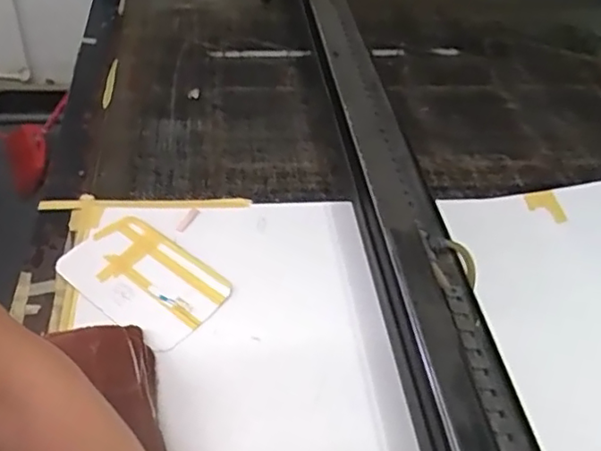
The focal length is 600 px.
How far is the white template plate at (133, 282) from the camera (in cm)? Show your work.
Opposite edges: (86, 238), (203, 324)
True span: about 18.1 cm
Apparent span = sqrt((203 - 86)^2 + (324 - 238)^2) = 145 px
Distance = focal length * true span / apparent span = 600 * 18.1 / 145 = 74.9 cm
